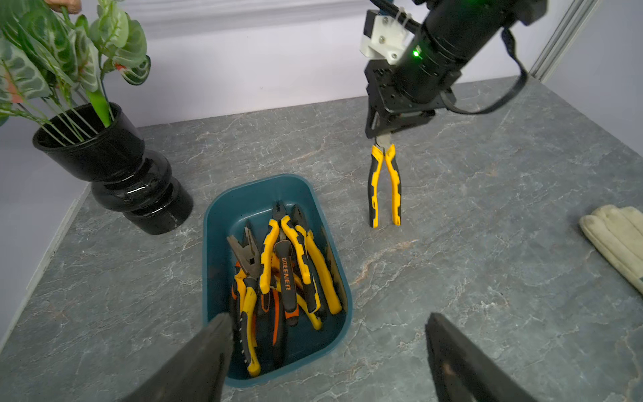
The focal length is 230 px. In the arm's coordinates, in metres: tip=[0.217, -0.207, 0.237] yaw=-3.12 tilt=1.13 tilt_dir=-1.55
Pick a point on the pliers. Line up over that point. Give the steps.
Pliers: at (284, 271)
Going straight down, the gripper lands at: (327, 364)
Gap right in the image ≈ -0.051 m
Gap up in the image ≈ 0.085 m
Image right, in the arm's axes = (cos(yaw), sin(yaw)) = (cos(-3.12), sin(-3.12)) = (-1.000, -0.022)
Image up, in the arm's axes = (-sin(yaw), cos(yaw)) = (0.022, -1.000)
Move = gap right * image right + gap up * image up = -0.051 * (-1.000, -0.022) + 0.085 * (0.022, -1.000) = (0.053, -0.084) m
Target = tip + move = (0.217, -0.207) + (0.053, -0.084) = (0.270, -0.291) m
Length of the move = sqrt(0.053^2 + (-0.084)^2) = 0.099 m
Lined up before the move (within 0.02 m)? 0.099 >= 0.02, so no
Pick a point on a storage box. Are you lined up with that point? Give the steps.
Storage box: at (240, 209)
Going straight down, the gripper lands at: (327, 364)
Gap right in the image ≈ -0.144 m
Gap up in the image ≈ 0.200 m
Image right, in the arm's axes = (cos(yaw), sin(yaw)) = (cos(-3.12), sin(-3.12)) = (-1.000, -0.022)
Image up, in the arm's axes = (-sin(yaw), cos(yaw)) = (0.022, -1.000)
Move = gap right * image right + gap up * image up = -0.144 * (-1.000, -0.022) + 0.200 * (0.022, -1.000) = (0.148, -0.197) m
Target = tip + move = (0.217, -0.207) + (0.148, -0.197) = (0.365, -0.404) m
Length of the move = sqrt(0.148^2 + (-0.197)^2) = 0.246 m
Lined up (within 0.02 m)? 0.246 >= 0.02, so no
